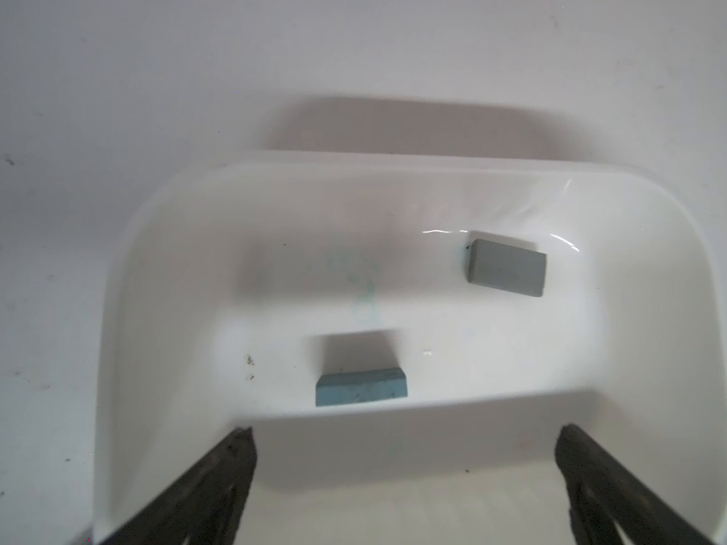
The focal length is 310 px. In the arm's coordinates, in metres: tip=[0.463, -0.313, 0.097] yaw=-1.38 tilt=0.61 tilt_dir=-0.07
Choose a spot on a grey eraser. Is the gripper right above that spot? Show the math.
Grey eraser: pixel (505, 267)
Spot straight below the gripper: (382, 392)
Gap right in the image ~ 0.074 m
Gap up in the image ~ 0.059 m
Image right, in the arm's axes = (cos(yaw), sin(yaw)) = (cos(-1.38), sin(-1.38)) = (0.190, -0.982)
Image up, in the arm's axes = (-sin(yaw), cos(yaw)) = (0.982, 0.190)
Move = gap right * image right + gap up * image up = 0.074 * (0.190, -0.982) + 0.059 * (0.982, 0.190) = (0.072, -0.061) m
Target = tip + move = (0.463, -0.313) + (0.072, -0.061) = (0.535, -0.374) m
Length of the move = sqrt(0.072**2 + (-0.061)**2) = 0.094 m
Lined up (within 0.02 m)? 0.094 >= 0.02, so no
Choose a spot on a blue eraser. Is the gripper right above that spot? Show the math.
Blue eraser: pixel (362, 387)
Spot straight below the gripper: (382, 392)
Gap right in the image ~ -0.010 m
Gap up in the image ~ 0.003 m
Image right, in the arm's axes = (cos(yaw), sin(yaw)) = (cos(-1.38), sin(-1.38)) = (0.190, -0.982)
Image up, in the arm's axes = (-sin(yaw), cos(yaw)) = (0.982, 0.190)
Move = gap right * image right + gap up * image up = -0.010 * (0.190, -0.982) + 0.003 * (0.982, 0.190) = (0.001, 0.010) m
Target = tip + move = (0.463, -0.313) + (0.001, 0.010) = (0.464, -0.303) m
Length of the move = sqrt(0.001**2 + 0.010**2) = 0.010 m
Lined up (within 0.02 m)? 0.010 < 0.02, so yes
